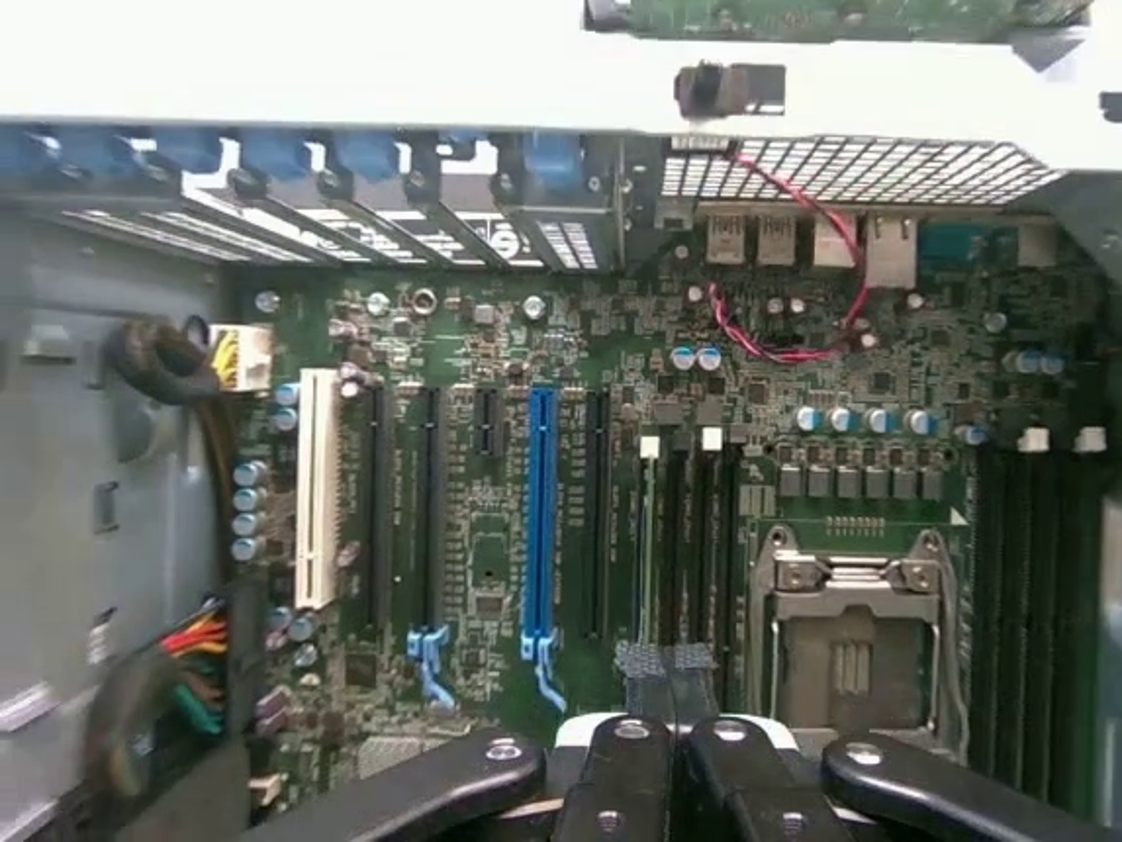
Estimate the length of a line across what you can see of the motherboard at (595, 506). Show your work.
Actual size ≈ 27.5 cm
Endpoints: (238, 532), (978, 479)
Size in the image = √((978 - 238)² + (532 - 479)²) = 742 px
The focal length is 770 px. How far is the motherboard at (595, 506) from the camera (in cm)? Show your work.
Depth = focal length · actual size / size in the image = 770 · 27.5 / 742 = 28.5 cm
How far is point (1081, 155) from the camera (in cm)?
15.1
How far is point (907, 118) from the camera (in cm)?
13.7
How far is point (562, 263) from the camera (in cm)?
26.7
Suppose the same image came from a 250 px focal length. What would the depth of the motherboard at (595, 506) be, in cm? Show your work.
Depth = focal length · actual size / size in the image = 250 · 27.5 / 742 = 9.3 cm
